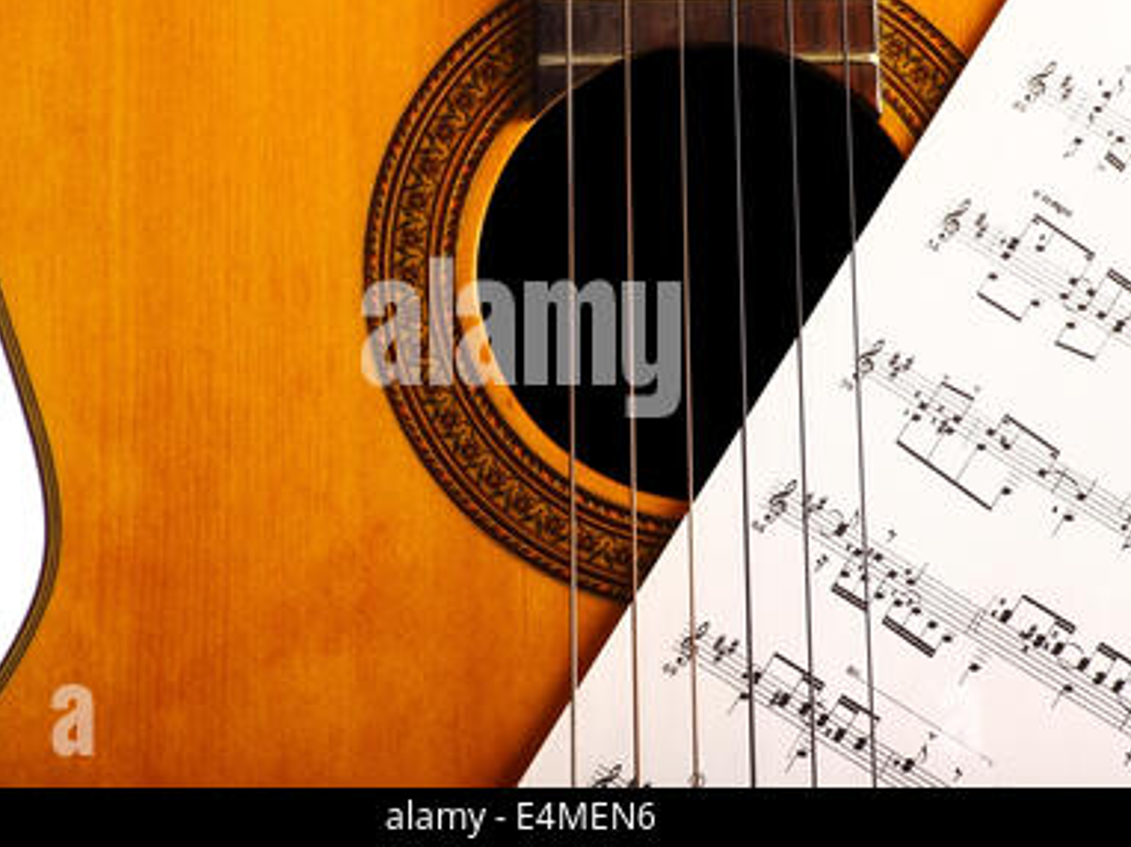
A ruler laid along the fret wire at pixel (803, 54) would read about 0.062 metres.
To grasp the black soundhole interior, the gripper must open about 0.082 metres.
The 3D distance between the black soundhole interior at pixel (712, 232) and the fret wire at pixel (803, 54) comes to 0.037 metres.
